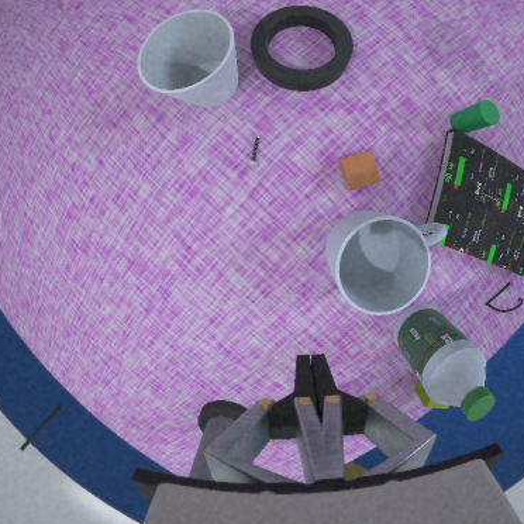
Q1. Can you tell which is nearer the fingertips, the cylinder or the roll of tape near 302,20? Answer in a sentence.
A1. For the cylinder versus the roll of tape, the item nearer the tool tip is the cylinder.

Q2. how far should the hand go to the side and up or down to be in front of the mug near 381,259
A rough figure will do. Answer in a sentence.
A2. To point right at the mug near 381,259, I need to shift 9 cm to the right and 2 cm up.

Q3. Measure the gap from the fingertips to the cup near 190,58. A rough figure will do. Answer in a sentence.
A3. Right now, the cup near 190,58 is 31 cm from the gripper tips.

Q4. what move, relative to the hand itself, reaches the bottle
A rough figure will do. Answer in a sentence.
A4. Expressed in the hand's own frame, the displacement to the bottle is 13 cm to the right, 5 cm down and 6 cm forward.

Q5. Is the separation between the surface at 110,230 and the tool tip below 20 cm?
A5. no

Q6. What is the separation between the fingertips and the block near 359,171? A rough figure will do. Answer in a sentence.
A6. Distance from the claw tips to the block near 359,171 is estimated at 20 cm.

